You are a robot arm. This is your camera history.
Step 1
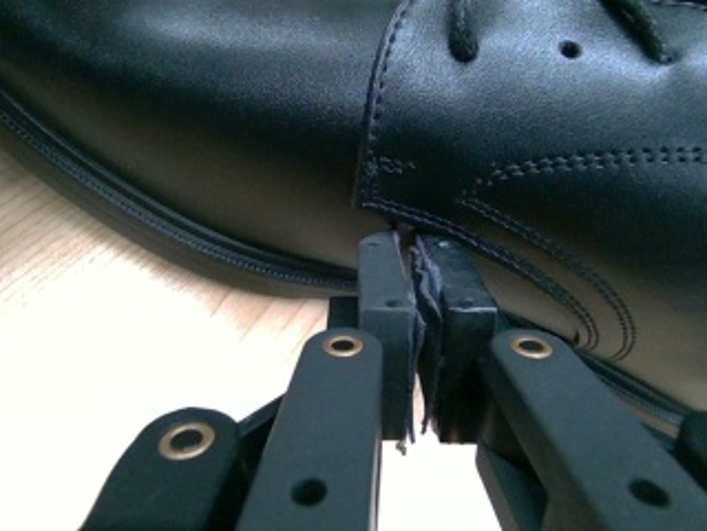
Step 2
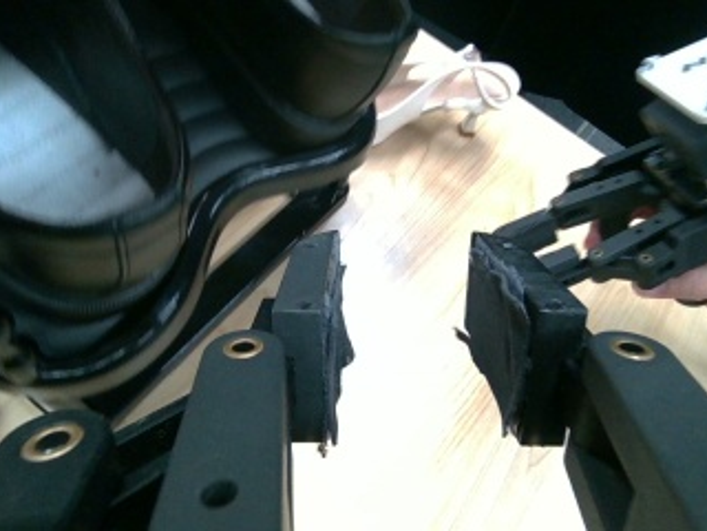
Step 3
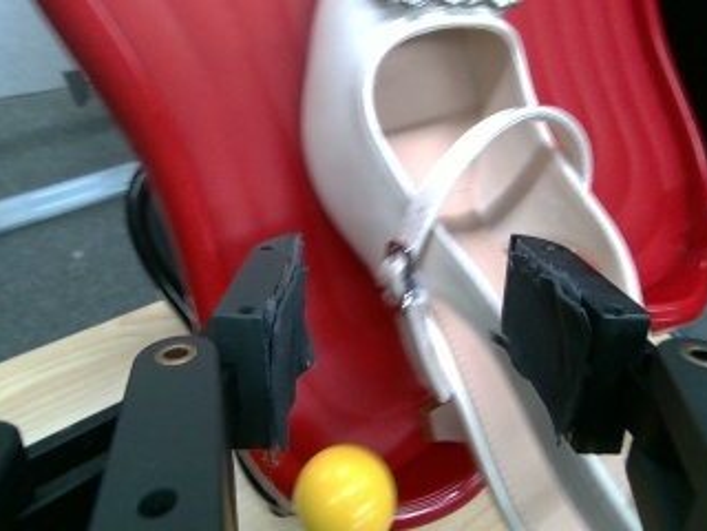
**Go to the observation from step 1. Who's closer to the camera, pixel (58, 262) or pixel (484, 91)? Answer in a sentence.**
It looks like pixel (484, 91) is nearer.

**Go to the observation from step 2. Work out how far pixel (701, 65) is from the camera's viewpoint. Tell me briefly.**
Approximately 8.6 inches.

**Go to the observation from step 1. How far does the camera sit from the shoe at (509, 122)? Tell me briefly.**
3.7 inches from the camera.

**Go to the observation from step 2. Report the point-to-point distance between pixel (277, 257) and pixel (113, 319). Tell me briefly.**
roughly 6.3 inches

